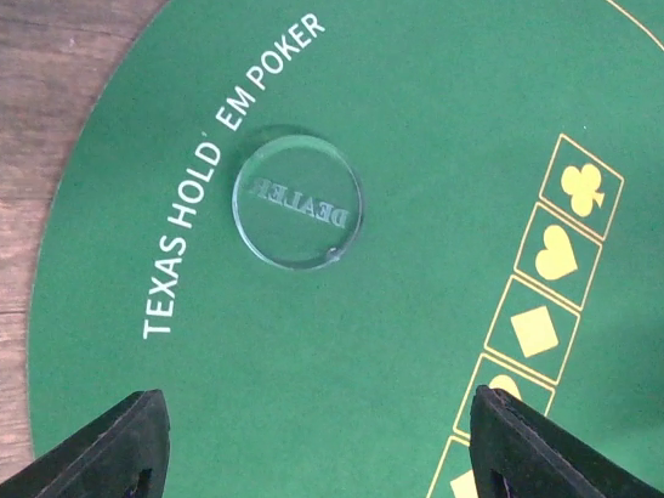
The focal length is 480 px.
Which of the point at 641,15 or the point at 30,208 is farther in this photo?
the point at 641,15

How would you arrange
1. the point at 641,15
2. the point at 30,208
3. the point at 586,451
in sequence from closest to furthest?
the point at 586,451 → the point at 30,208 → the point at 641,15

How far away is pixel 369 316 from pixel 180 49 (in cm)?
14.8

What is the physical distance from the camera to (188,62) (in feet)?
0.666

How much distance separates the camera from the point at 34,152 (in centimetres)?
18.2

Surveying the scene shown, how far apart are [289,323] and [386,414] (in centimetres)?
6.7

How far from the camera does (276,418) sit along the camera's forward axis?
0.212m

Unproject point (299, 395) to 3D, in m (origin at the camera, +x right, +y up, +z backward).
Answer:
(-0.015, -0.066, -0.216)

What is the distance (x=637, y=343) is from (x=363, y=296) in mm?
188

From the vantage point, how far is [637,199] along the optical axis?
30.0cm

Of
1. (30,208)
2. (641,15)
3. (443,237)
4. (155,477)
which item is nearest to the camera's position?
(155,477)

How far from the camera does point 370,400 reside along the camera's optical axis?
9.01 inches

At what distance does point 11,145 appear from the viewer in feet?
0.589

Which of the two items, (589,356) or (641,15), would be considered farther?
(641,15)

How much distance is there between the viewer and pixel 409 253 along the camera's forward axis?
0.239 m

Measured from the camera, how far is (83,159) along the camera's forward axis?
18.7 centimetres

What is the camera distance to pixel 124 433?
7.7 centimetres

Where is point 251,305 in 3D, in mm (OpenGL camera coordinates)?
(-35, -25, -210)

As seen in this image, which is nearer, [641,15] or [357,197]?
[357,197]

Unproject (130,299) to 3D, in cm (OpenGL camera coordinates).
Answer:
(-8.2, -2.1, -19.1)

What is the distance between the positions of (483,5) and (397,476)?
0.253m

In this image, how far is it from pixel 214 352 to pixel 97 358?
0.046 metres

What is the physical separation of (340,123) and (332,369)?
0.117 metres
